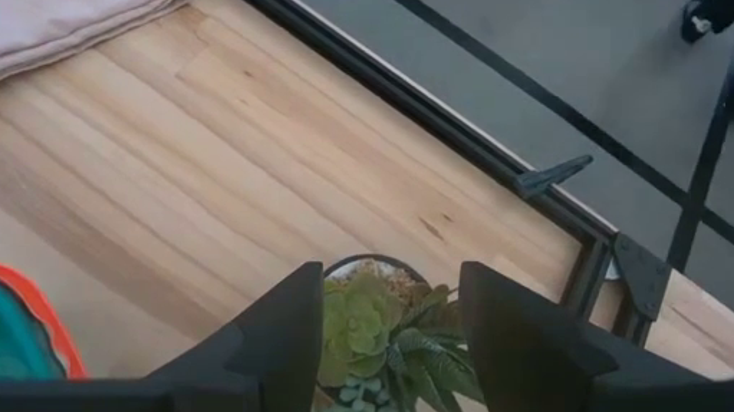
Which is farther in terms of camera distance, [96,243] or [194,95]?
[194,95]

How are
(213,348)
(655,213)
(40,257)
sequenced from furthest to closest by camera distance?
(655,213)
(40,257)
(213,348)

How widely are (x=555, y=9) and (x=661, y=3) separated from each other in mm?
599

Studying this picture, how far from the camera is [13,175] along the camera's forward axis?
0.34 m

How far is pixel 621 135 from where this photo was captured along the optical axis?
1.72 metres

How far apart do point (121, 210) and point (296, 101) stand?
174mm

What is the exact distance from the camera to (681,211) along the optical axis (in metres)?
1.67

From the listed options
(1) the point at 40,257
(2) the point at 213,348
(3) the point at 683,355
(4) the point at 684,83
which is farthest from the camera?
(4) the point at 684,83

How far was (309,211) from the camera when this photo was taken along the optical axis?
38.8cm

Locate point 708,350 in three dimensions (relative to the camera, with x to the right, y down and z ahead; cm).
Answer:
(31.8, 13.5, 43.9)

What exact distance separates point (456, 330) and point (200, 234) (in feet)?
0.67

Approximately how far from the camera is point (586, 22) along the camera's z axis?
1884 mm

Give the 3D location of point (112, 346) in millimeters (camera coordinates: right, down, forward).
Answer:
(-175, 97, 316)

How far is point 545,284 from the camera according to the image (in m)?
0.43

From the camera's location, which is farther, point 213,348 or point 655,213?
point 655,213

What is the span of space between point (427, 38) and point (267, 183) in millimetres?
1398

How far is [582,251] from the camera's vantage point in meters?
0.45

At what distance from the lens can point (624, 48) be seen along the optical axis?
1.89 metres

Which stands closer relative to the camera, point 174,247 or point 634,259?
point 174,247

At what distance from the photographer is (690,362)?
0.43 meters

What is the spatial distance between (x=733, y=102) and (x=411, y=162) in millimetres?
2174

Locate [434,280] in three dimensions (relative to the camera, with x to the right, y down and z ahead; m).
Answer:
(0.057, 0.063, 0.398)
